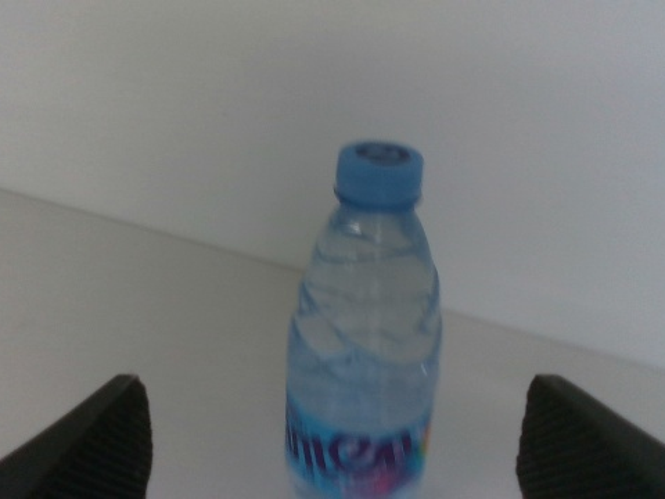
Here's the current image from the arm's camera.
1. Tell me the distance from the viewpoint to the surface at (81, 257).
47.7 cm, roughly.
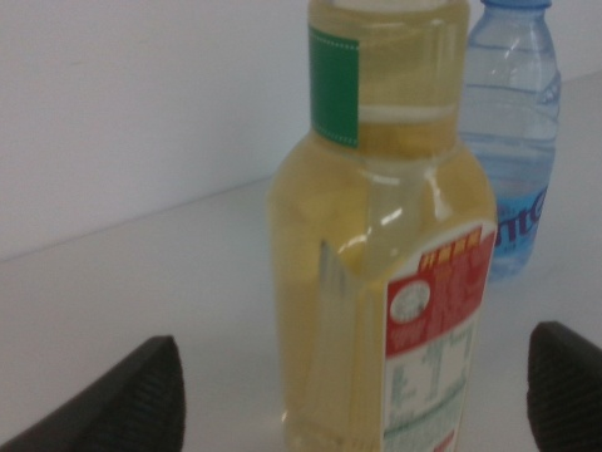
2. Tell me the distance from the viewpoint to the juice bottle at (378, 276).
16.6 cm, roughly.
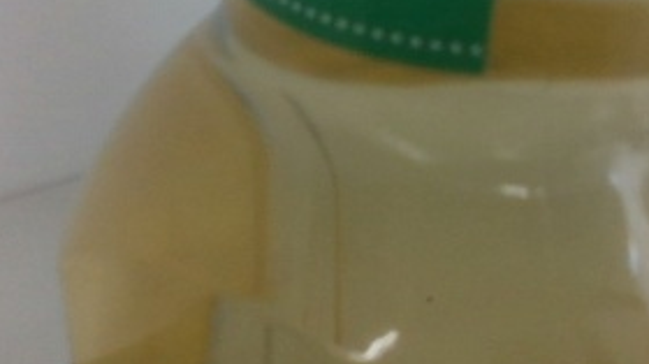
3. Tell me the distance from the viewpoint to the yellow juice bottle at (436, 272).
28.4 cm, roughly.
